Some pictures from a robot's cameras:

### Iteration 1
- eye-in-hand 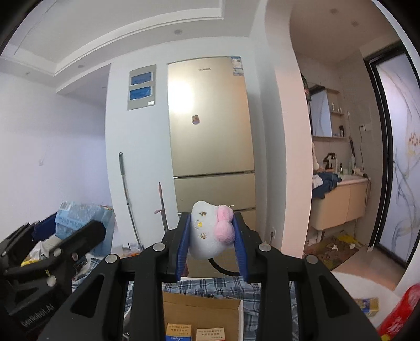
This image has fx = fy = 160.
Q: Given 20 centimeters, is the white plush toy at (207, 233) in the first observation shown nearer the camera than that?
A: yep

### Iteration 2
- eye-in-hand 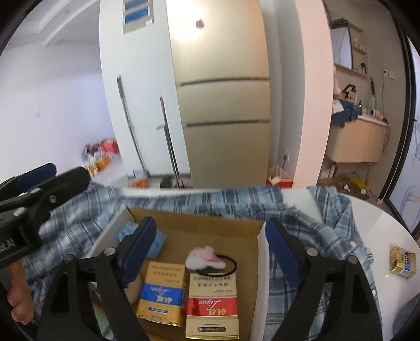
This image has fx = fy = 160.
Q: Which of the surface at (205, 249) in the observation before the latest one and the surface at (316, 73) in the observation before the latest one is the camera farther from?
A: the surface at (316, 73) in the observation before the latest one

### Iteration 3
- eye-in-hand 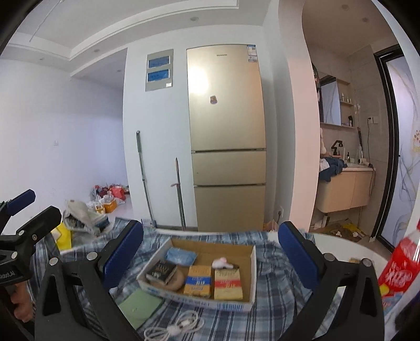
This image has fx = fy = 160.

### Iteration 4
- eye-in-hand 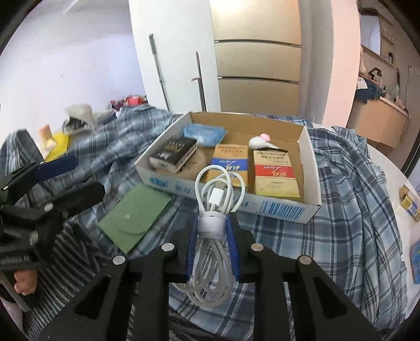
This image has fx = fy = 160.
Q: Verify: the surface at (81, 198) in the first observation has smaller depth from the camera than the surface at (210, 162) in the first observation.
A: nope
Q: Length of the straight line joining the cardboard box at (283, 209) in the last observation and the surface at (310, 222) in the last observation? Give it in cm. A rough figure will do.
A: 5 centimeters
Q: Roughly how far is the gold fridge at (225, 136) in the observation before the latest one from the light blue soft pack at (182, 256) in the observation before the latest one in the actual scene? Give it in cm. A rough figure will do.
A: 86 centimeters
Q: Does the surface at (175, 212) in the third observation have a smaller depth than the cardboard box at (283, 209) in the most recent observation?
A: nope
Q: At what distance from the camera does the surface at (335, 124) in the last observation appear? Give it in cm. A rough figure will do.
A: 92 centimeters
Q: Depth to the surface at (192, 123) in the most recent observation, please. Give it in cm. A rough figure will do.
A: 34 centimeters
